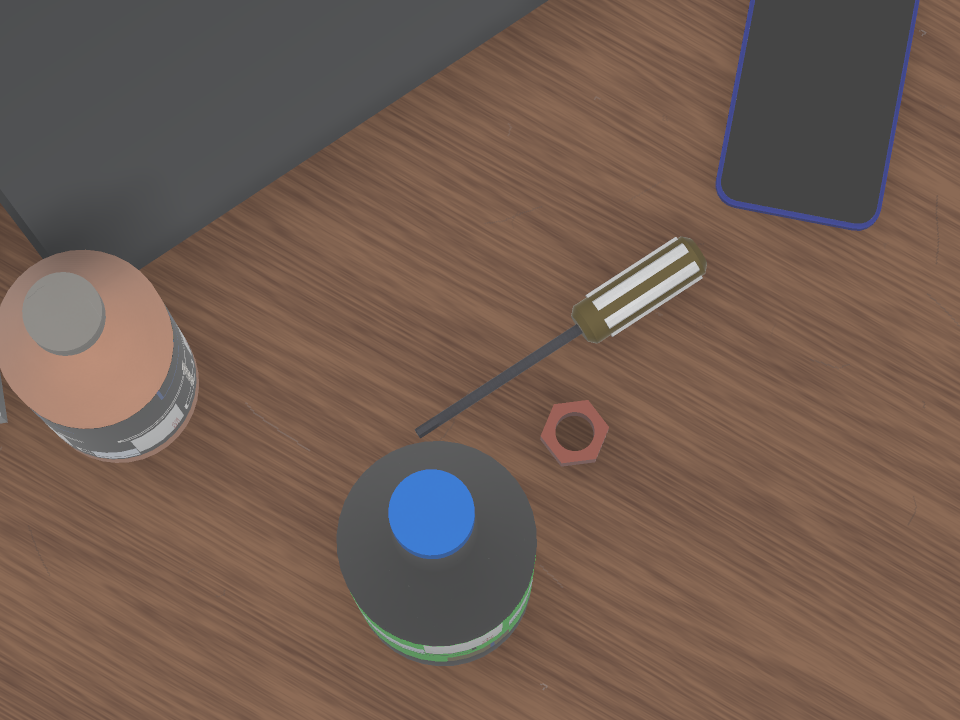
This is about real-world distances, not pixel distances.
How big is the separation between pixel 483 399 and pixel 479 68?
14.6 cm

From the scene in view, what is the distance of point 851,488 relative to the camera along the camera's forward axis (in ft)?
5.134

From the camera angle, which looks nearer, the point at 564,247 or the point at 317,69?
the point at 317,69

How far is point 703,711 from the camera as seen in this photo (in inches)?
61.12

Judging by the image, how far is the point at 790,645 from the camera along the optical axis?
155.6 cm

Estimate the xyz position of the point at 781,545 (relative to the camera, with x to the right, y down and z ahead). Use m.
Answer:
(0.130, 0.080, 1.562)

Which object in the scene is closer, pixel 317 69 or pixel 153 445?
pixel 317 69

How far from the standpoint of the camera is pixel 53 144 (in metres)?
1.292

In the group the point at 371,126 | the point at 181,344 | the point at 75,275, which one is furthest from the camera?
the point at 371,126

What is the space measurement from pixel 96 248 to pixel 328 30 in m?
0.160

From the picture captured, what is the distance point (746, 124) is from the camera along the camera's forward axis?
5.178 feet

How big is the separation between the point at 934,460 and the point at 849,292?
8.1cm

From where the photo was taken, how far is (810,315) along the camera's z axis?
62.02 inches

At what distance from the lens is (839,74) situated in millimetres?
1581

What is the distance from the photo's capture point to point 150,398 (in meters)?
1.440

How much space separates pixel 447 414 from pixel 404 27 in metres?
0.182

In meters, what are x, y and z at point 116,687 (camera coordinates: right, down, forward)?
(-0.155, 0.140, 1.555)

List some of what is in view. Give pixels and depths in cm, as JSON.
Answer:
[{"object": "nut", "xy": [580, 411], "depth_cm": 155.6}]
